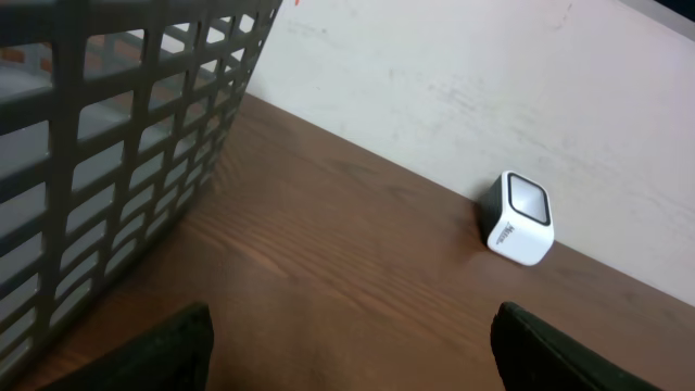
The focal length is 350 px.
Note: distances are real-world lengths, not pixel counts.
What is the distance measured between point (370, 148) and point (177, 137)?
44.9 centimetres

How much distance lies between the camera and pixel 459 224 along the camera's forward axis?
543 mm

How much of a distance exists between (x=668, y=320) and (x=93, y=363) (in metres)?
0.786

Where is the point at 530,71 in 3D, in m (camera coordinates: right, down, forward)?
(0.271, -0.188, 0.526)

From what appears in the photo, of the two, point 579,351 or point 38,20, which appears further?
point 38,20

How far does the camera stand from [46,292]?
15.9 centimetres

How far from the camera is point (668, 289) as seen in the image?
0.681 meters

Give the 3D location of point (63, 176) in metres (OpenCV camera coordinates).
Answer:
(-0.103, -0.007, 0.125)

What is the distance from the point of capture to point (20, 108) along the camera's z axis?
9.5cm

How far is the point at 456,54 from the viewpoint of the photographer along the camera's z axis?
0.531 meters

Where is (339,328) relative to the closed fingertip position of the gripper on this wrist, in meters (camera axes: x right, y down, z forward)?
(-0.008, 0.078, 0.202)

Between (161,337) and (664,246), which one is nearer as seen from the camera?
(161,337)

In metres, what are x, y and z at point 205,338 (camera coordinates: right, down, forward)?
(-0.039, 0.038, 0.094)

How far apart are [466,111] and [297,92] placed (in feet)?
0.927

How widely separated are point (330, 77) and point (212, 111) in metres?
0.374

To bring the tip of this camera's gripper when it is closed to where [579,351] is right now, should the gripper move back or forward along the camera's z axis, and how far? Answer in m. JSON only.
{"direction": "back", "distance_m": 0.030}

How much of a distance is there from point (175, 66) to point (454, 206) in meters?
0.502

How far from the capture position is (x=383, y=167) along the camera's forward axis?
593mm

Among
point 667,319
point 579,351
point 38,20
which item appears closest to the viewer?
point 579,351

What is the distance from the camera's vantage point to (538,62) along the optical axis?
0.519m

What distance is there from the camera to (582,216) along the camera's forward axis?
632mm

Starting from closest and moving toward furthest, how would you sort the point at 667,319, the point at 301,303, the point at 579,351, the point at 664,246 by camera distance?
the point at 579,351 < the point at 301,303 < the point at 667,319 < the point at 664,246

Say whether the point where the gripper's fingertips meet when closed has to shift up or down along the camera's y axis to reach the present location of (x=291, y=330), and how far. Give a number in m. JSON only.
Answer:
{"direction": "down", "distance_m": 0.072}

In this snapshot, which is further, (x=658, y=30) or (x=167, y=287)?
(x=658, y=30)

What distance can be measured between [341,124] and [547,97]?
0.330 meters

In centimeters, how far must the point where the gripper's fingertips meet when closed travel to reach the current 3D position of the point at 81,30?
11.0

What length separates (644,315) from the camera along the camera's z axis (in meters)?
0.557
